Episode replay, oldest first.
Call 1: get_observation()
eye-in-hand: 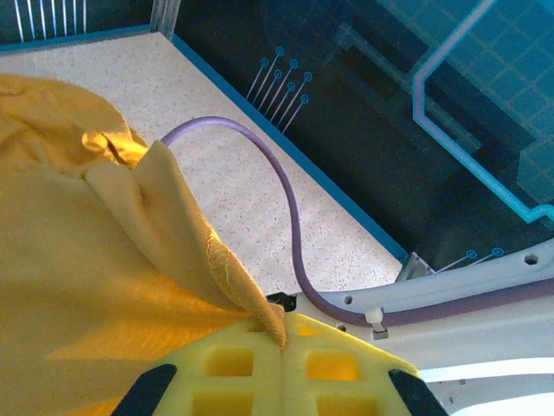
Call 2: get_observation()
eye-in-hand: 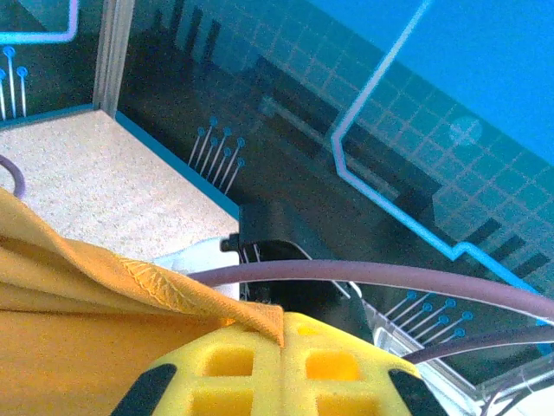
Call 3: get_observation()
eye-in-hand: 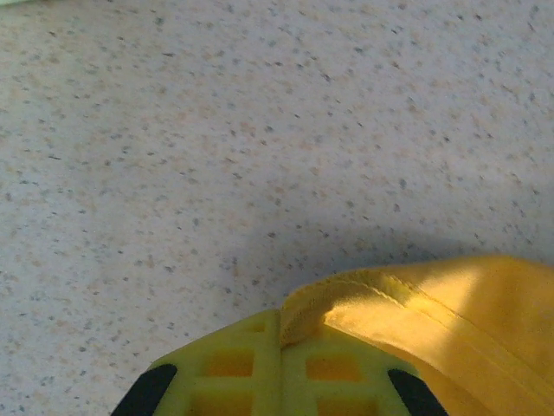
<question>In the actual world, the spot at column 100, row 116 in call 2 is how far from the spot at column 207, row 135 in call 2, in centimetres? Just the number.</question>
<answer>25.2</answer>
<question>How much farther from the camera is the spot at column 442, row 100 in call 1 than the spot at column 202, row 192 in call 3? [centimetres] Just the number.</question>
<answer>36.3</answer>
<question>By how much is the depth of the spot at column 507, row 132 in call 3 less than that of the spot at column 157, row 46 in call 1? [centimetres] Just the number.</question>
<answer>53.0</answer>
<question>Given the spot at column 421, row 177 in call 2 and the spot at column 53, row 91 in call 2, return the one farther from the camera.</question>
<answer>spot at column 53, row 91 in call 2</answer>
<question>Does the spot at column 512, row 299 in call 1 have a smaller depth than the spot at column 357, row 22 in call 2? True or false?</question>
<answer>true</answer>
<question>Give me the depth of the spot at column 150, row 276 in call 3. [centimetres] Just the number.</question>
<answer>15.8</answer>
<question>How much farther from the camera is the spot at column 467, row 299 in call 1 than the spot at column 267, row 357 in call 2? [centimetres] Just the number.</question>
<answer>10.4</answer>
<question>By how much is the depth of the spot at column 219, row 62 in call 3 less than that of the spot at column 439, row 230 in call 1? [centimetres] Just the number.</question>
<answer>47.4</answer>
